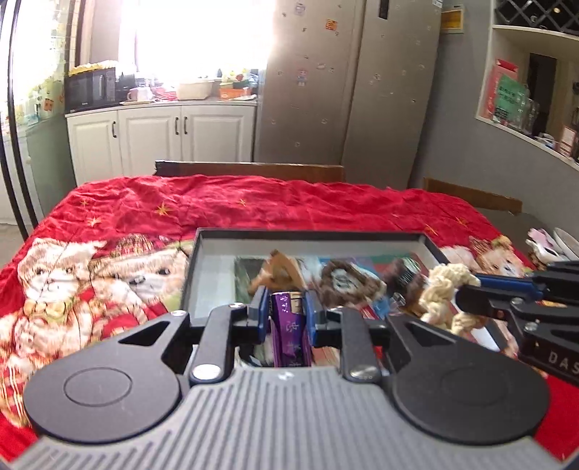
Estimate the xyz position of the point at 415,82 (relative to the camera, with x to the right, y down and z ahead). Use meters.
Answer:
(0.695, -0.792, 1.174)

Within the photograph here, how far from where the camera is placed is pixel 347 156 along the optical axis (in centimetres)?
136.2

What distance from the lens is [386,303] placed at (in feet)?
0.915

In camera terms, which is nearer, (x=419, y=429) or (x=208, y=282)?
(x=419, y=429)

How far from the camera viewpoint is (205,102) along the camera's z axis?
1.438 metres

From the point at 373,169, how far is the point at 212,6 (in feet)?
5.422

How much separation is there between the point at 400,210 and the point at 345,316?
1.473ft

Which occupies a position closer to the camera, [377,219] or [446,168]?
[377,219]

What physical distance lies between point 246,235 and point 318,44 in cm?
114.0

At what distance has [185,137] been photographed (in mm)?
1526

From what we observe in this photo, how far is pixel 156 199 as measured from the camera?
41.3cm

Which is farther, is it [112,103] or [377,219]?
[112,103]

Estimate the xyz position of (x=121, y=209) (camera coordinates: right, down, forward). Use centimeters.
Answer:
(-26.9, -3.3, 37.8)

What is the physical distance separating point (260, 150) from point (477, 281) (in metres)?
1.260

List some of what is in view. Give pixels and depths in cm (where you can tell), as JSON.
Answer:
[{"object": "scrunchie", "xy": [445, 286], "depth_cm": 13.9}, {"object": "purple packet", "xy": [290, 329]}, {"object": "red tablecloth", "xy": [253, 203], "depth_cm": 44.4}, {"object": "shallow box", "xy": [203, 260], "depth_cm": 31.0}]

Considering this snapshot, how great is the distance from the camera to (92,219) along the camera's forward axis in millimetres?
359

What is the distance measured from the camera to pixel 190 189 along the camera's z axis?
1.542 feet

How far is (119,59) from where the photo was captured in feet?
4.660
